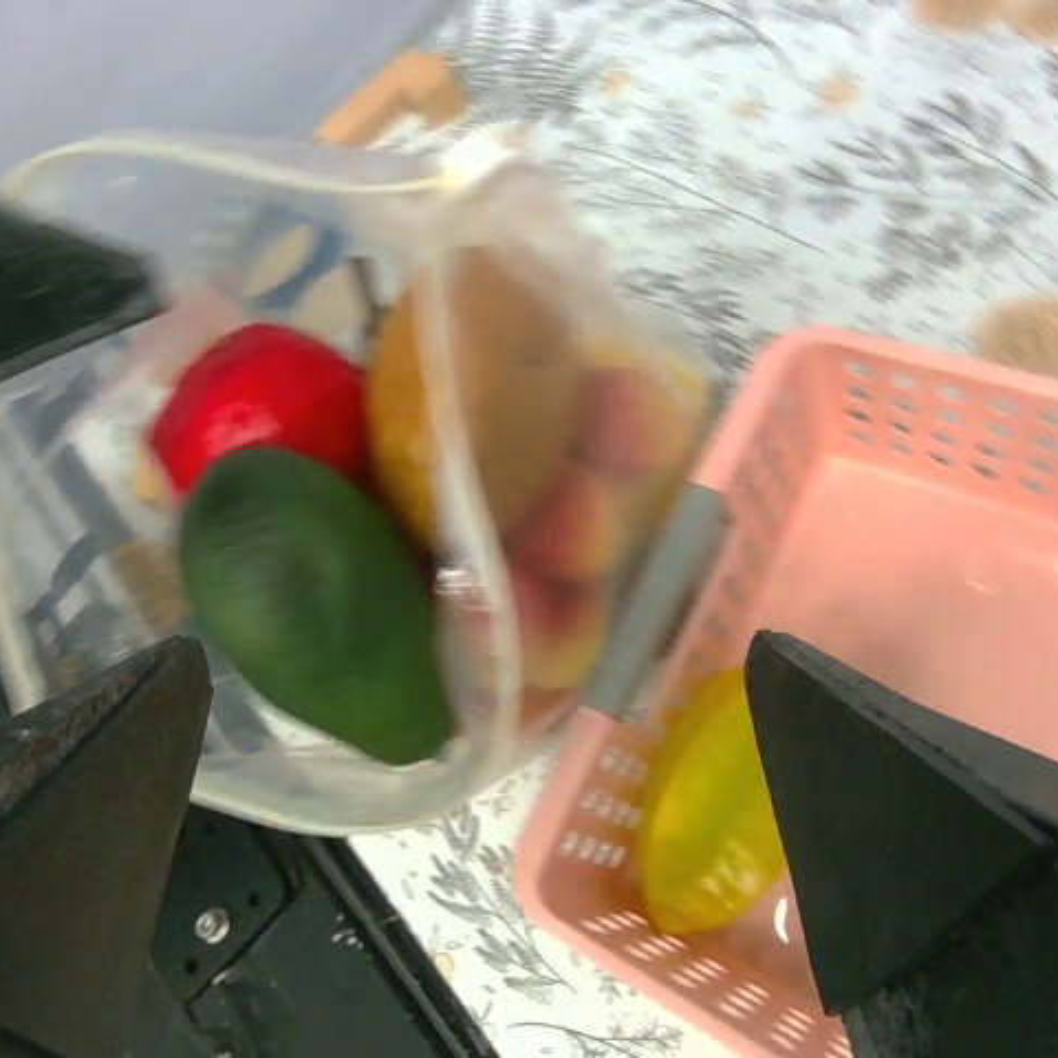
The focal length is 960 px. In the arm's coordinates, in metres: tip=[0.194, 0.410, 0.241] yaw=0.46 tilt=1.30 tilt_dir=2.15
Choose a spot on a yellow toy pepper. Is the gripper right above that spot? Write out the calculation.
Yellow toy pepper: at (708, 847)
Spot straight below the gripper: (709, 799)
Offset right in the image: about -0.003 m
Offset up in the image: about -0.013 m
Image right, in the arm's axes = (cos(yaw), sin(yaw)) = (cos(0.46), sin(0.46)) = (0.896, 0.444)
Image up, in the arm's axes = (-sin(yaw), cos(yaw)) = (-0.444, 0.896)
Move = offset right * image right + offset up * image up = -0.003 * (0.896, 0.444) + (-0.013) * (-0.444, 0.896) = (0.003, -0.013) m
Target = tip + move = (0.194, 0.410) + (0.003, -0.013) = (0.197, 0.397) m
Distance to move = sqrt(0.003^2 + (-0.013)^2) = 0.013 m
Lined up (within 0.02 m)? 0.013 < 0.02, so yes
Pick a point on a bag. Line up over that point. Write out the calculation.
Bag: at (378, 441)
Spot straight below the gripper: (709, 799)
Offset right in the image: about -0.057 m
Offset up in the image: about 0.083 m
Image right, in the arm's axes = (cos(yaw), sin(yaw)) = (cos(0.46), sin(0.46)) = (0.896, 0.444)
Image up, in the arm's axes = (-sin(yaw), cos(yaw)) = (-0.444, 0.896)
Move = offset right * image right + offset up * image up = -0.057 * (0.896, 0.444) + 0.083 * (-0.444, 0.896) = (-0.088, 0.049) m
Target = tip + move = (0.194, 0.410) + (-0.088, 0.049) = (0.106, 0.459) m
Distance to move = sqrt((-0.088)^2 + 0.049^2) = 0.101 m
Lined up to begin with (within 0.02 m)? 0.101 >= 0.02, so no
